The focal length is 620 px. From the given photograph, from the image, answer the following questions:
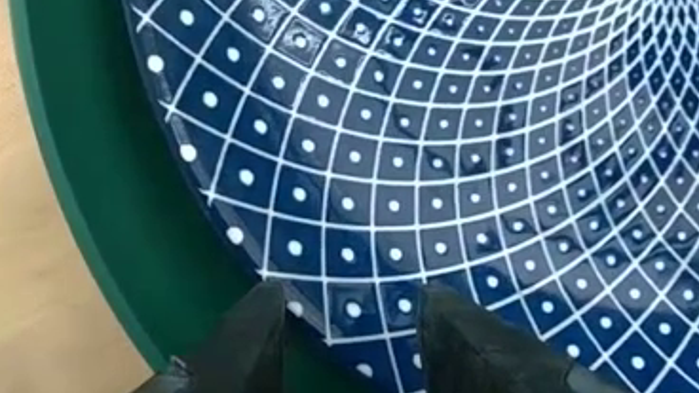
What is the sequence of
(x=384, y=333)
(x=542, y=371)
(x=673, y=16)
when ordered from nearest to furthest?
1. (x=542, y=371)
2. (x=384, y=333)
3. (x=673, y=16)

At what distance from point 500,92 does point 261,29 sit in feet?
0.170

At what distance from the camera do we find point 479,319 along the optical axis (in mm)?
91

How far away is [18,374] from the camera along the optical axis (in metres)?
0.128

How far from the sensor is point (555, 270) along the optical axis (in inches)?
5.10

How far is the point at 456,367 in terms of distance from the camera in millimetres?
88

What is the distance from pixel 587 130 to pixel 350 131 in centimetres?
5.2

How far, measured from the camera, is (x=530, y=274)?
0.128 meters

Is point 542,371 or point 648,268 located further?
point 648,268

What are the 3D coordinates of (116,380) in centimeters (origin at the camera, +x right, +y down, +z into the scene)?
(-5.1, 4.0, 13.0)

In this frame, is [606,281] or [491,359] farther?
[606,281]

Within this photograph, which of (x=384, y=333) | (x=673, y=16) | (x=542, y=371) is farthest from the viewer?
(x=673, y=16)

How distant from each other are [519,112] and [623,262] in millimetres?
38

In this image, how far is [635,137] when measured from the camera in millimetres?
137

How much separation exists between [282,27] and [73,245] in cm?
6.5

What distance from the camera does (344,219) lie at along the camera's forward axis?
0.398ft

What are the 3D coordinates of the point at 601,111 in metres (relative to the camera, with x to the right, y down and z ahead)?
(0.053, -0.018, 0.136)

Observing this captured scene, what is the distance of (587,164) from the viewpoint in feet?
0.442

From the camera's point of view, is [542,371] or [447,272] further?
[447,272]

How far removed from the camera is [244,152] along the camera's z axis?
11.8 centimetres

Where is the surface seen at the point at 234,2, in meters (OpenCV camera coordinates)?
(-0.023, -0.038, 0.119)

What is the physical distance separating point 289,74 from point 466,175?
0.042m

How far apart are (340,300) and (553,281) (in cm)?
4.5
